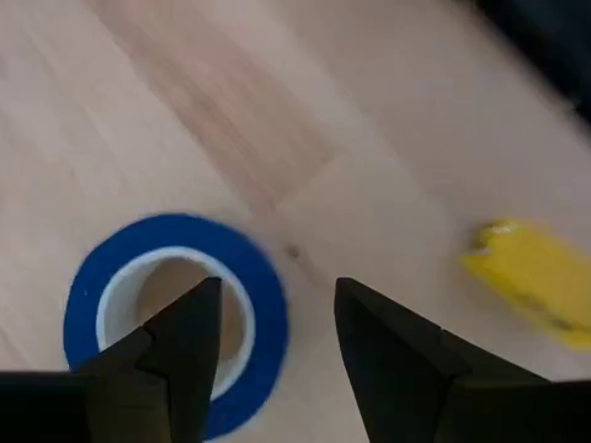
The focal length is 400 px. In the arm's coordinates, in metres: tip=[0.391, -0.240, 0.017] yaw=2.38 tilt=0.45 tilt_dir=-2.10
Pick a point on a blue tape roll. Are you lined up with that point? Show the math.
Blue tape roll: pixel (169, 229)
Going straight down, the gripper lands at: (276, 294)
Gap right in the image ≈ -0.031 m
Gap up in the image ≈ 0.019 m
Image right, in the arm's axes = (cos(yaw), sin(yaw)) = (cos(2.38), sin(2.38)) = (-0.724, 0.690)
Image up, in the arm's axes = (-sin(yaw), cos(yaw)) = (-0.690, -0.724)
Move = gap right · image right + gap up · image up = -0.031 · (-0.724, 0.690) + 0.019 · (-0.690, -0.724) = (0.009, -0.035) m
Target = tip + move = (0.391, -0.240) + (0.009, -0.035) = (0.400, -0.275) m
Distance to move = √(0.009² + (-0.035)²) = 0.036 m
Lined up (within 0.02 m)? 0.036 ≥ 0.02, so no
